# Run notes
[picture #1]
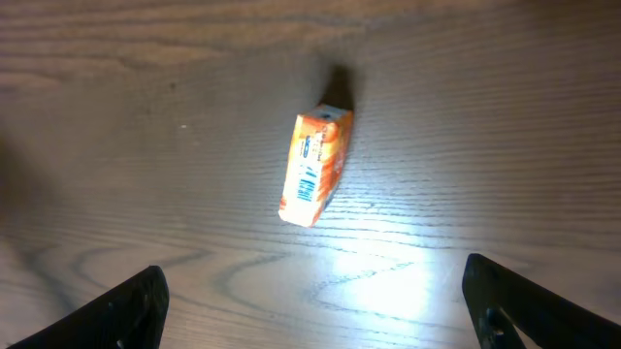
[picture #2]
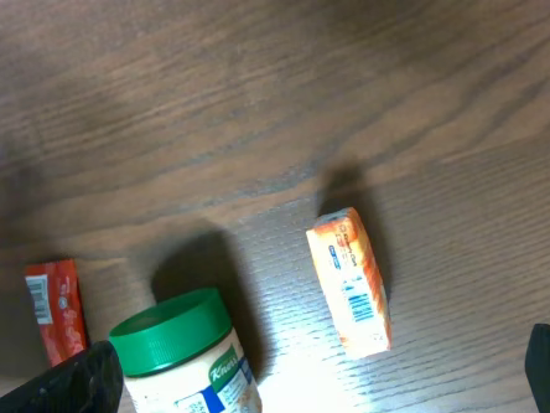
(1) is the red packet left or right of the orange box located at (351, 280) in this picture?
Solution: left
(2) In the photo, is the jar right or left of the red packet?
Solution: right
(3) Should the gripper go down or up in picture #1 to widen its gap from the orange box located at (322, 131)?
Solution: down
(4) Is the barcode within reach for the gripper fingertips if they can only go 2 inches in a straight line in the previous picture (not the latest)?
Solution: nope
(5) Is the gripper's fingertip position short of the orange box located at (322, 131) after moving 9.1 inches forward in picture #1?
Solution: nope
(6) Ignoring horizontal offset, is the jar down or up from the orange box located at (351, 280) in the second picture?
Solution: down
